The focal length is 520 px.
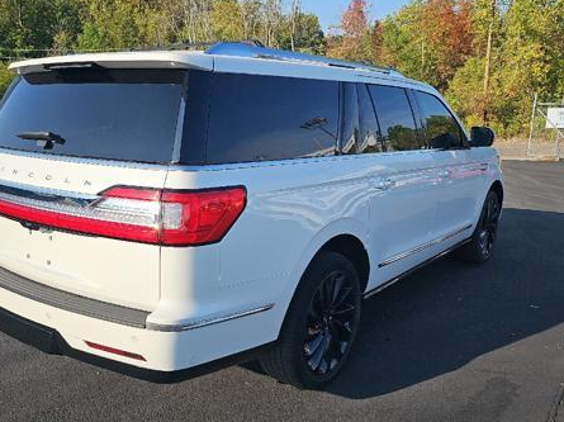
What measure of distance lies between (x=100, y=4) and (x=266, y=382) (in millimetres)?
66447

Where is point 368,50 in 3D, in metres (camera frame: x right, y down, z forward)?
(7.80, -14.65, 48.25)

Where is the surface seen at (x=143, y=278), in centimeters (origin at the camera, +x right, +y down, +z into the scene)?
(-61, 30, 229)

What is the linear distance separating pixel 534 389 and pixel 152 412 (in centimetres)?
237

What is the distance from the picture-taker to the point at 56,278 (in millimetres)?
2563

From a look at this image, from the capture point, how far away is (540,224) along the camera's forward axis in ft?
28.5

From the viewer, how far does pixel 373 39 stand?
50312 mm

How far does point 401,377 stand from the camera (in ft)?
11.3

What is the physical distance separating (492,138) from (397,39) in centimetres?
4460

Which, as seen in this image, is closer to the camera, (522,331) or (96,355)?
(96,355)

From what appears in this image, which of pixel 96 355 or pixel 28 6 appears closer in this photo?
pixel 96 355

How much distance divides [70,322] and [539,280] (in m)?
4.93

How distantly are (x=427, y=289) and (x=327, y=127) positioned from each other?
2641 millimetres

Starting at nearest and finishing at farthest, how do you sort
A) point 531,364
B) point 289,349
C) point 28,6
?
point 289,349 → point 531,364 → point 28,6

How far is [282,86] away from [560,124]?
23655 millimetres

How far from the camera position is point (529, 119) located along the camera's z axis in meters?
29.9

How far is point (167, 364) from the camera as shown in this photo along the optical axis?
2.27 metres

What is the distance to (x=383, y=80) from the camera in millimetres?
4027

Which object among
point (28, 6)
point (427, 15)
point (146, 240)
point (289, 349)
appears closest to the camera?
point (146, 240)

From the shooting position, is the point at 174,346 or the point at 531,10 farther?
the point at 531,10

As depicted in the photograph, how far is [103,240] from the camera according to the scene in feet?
7.71

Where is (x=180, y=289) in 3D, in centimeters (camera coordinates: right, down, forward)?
(-44, 34, 226)

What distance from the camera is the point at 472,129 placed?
18.2 feet
